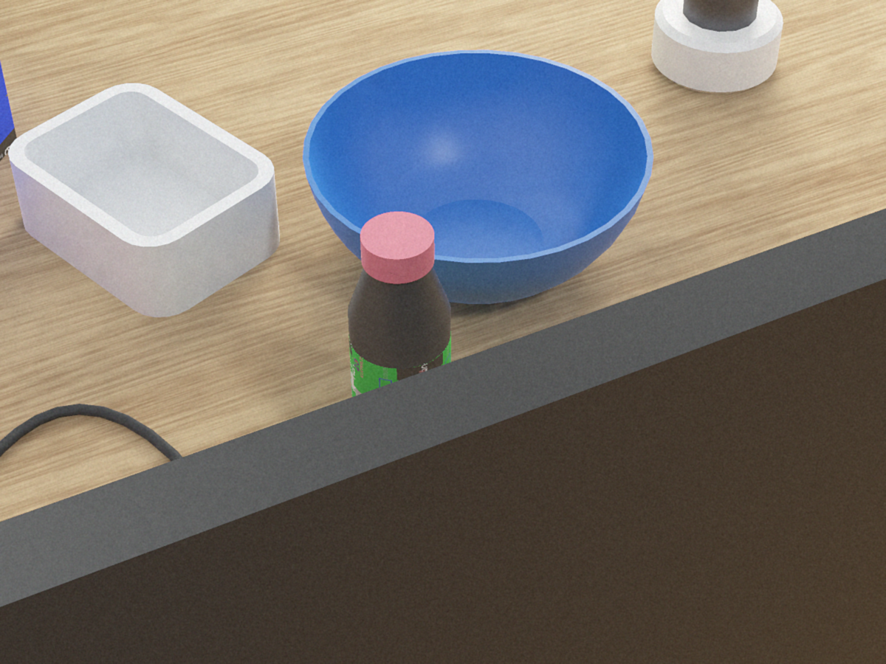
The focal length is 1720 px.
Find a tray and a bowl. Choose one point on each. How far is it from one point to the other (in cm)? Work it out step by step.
Tray: pixel (150, 194), depth ≈ 92.6 cm
Bowl: pixel (483, 166), depth ≈ 92.9 cm
Offset in the image plane ≈ 18.1 cm
Depth offset = 92.9 - 92.6 = 0.3 cm
Straight-line distance = sqrt(offset in the image plane^2 + depth offset^2) = sqrt(18.1^2 + 0.3^2) = 18.1 cm
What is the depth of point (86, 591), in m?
0.323
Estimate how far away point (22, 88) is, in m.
1.004
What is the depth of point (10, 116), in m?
0.952
